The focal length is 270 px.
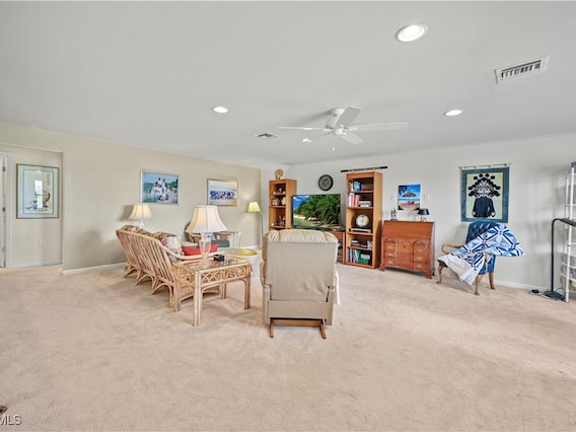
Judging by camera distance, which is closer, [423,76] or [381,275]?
[423,76]

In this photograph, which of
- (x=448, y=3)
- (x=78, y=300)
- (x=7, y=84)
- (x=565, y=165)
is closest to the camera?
(x=448, y=3)

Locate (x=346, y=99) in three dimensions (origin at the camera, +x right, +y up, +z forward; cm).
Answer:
(59, 118, 281)

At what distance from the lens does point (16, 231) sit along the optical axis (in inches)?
185

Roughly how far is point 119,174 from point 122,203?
520 millimetres

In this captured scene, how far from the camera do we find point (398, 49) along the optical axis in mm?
1944

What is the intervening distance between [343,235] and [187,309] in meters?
3.74

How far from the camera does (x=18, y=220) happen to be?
15.5 feet

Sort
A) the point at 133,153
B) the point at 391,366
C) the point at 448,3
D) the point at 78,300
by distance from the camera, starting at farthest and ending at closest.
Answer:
the point at 133,153, the point at 78,300, the point at 391,366, the point at 448,3

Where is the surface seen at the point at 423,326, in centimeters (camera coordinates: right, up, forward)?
(134, -110, 279)

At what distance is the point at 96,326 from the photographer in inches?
98.7

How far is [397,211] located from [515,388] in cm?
387

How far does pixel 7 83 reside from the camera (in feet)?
8.00

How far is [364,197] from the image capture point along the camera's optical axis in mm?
5803

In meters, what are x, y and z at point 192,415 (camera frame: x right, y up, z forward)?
(-0.54, -1.11, 1.50)

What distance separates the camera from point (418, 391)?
1.78 meters

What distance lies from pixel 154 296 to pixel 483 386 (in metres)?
3.32

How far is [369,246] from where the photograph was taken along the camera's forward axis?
5.48m

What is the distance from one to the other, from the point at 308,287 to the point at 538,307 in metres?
3.05

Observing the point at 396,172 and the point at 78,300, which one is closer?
the point at 78,300

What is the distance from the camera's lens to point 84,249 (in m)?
4.48

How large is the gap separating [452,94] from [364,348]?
98.5 inches

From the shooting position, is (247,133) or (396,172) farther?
(396,172)
